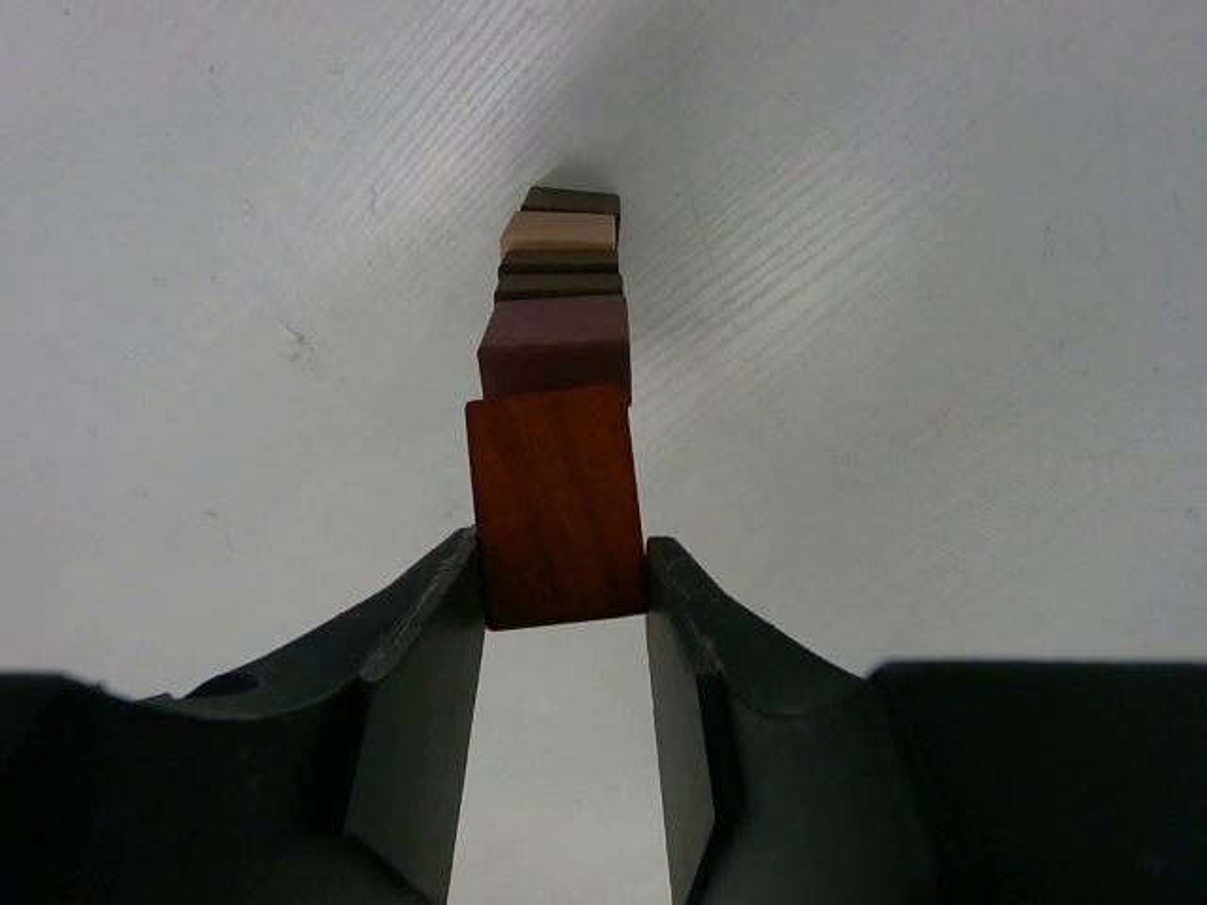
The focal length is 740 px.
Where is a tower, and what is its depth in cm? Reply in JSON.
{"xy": [555, 345], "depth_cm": 14.4}
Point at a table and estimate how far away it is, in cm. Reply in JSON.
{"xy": [906, 283], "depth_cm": 25.3}
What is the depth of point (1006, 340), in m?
0.263
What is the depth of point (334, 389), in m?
0.279
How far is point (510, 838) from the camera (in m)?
0.429
